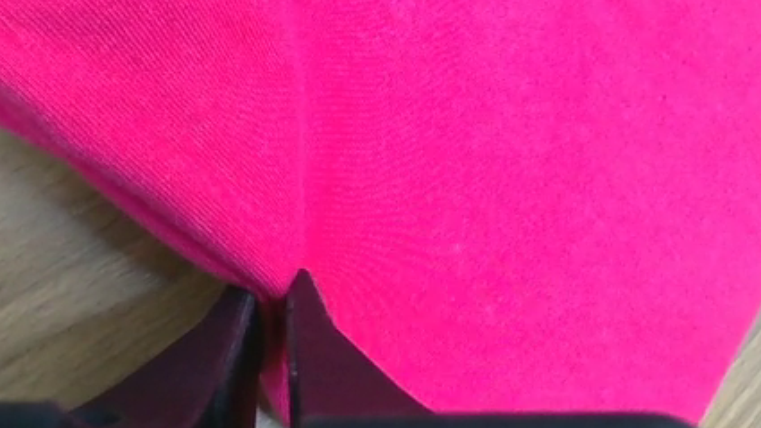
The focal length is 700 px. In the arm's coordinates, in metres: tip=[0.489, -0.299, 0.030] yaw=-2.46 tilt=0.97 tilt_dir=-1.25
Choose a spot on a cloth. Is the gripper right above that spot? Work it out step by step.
Cloth: pixel (482, 42)
Spot straight below the gripper: (266, 281)
Offset right in the picture ≈ 0.055 m
Offset up in the picture ≈ 0.056 m
Picture right, in the arm's axes = (cos(yaw), sin(yaw)) = (cos(-2.46), sin(-2.46)) = (-0.777, -0.630)
Picture up, in the arm's axes = (-sin(yaw), cos(yaw)) = (0.630, -0.777)
Move = offset right · picture right + offset up · picture up = 0.055 · (-0.777, -0.630) + 0.056 · (0.630, -0.777) = (-0.007, -0.078) m
Goal = tip + move = (0.489, -0.299) + (-0.007, -0.078) = (0.482, -0.377) m
Distance to move = √((-0.007)² + (-0.078)²) = 0.078 m
Lined up (within 0.02 m)? 0.078 ≥ 0.02, so no
